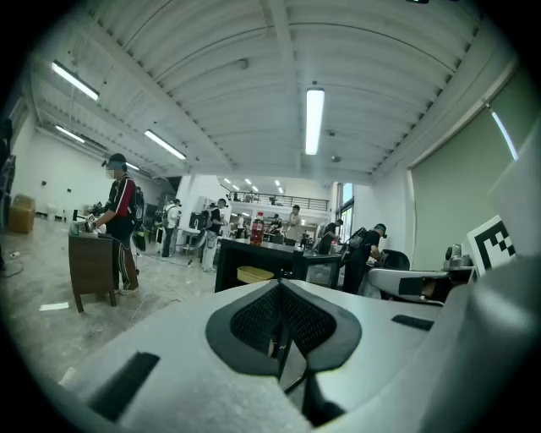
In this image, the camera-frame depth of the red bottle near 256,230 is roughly 0.6 m.
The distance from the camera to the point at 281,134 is 2.1 m.
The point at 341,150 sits 2.2 m from the camera.
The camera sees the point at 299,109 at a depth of 1.5 m.
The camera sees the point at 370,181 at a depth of 2.7 m.
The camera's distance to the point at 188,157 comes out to 3.2 m.
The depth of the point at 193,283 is 1.9 m.
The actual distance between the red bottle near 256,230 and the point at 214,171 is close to 3.7 m.
